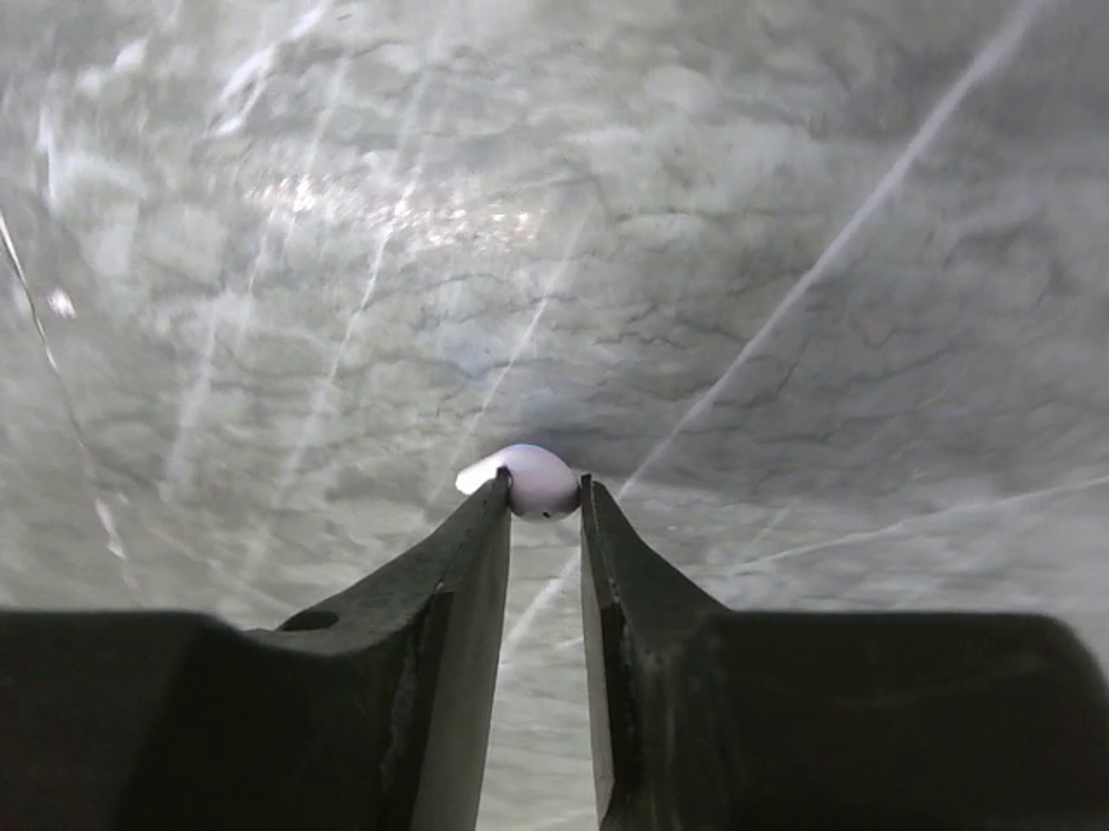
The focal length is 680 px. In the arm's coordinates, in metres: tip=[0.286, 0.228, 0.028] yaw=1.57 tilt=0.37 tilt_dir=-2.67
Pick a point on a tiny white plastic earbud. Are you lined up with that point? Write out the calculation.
Tiny white plastic earbud: pixel (544, 492)
Spot straight below the gripper: (542, 495)
Error right in the picture ≈ 0.001 m
Error up in the picture ≈ 0.001 m
Picture right, in the arm's axes = (cos(yaw), sin(yaw)) = (cos(1.57), sin(1.57)) = (0.001, 1.000)
Picture up, in the arm's axes = (-sin(yaw), cos(yaw)) = (-1.000, 0.001)
Move = error right × picture right + error up × picture up = 0.001 × (0.001, 1.000) + 0.001 × (-1.000, 0.001) = (-0.001, 0.001) m
Goal = tip + move = (0.286, 0.228) + (-0.001, 0.001) = (0.285, 0.229) m
Length of the move = √((-0.001)² + 0.001²) = 0.001 m
Lined up (within 0.02 m)? 0.001 < 0.02, so yes
